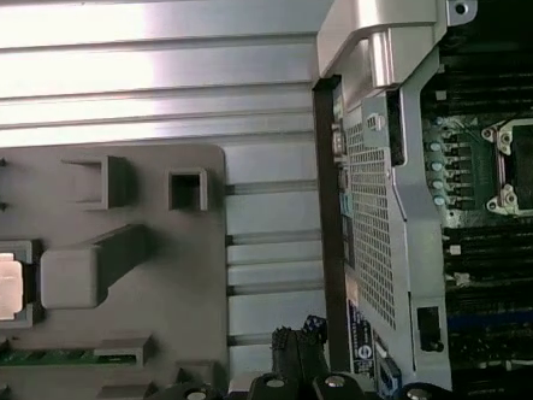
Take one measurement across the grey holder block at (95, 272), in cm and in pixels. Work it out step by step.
Real size ~ 3.1 cm
Edge pixels: (85, 242), (104, 300)
Apparent size = sqrt((104 - 85)**2 + (300 - 242)**2) = 61 px
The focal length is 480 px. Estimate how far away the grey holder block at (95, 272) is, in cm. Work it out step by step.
Distance from the camera = focal length * real size / apparent size = 480 * 3.1 / 61 = 24.4 cm
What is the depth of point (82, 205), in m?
0.334
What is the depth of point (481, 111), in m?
0.368
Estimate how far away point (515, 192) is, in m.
0.365
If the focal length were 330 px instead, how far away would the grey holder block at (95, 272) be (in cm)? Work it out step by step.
Distance from the camera = focal length * real size / apparent size = 330 * 3.1 / 61 = 16.8 cm
